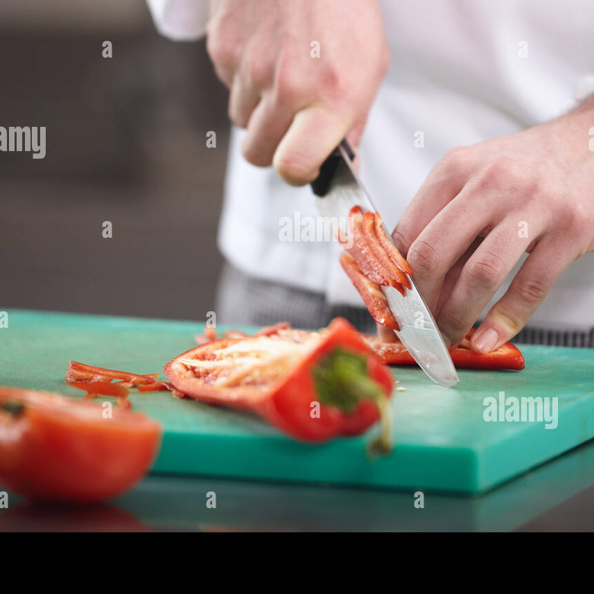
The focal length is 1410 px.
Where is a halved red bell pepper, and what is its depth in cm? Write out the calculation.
Location: (294, 381)
Edges: (168, 363), (390, 396)
Span in pixels = sqrt((390 - 168)**2 + (396 - 363)**2) = 224 px
Real span ~ 9.6 cm
Distance from the camera = focal length * real span / span in pixels = 1410 * 9.6 / 224 = 60.4 cm
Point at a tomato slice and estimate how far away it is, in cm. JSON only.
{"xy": [60, 443], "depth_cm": 57.2}
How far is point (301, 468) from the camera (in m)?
0.631
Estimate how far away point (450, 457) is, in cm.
62.1
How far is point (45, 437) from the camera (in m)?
0.571
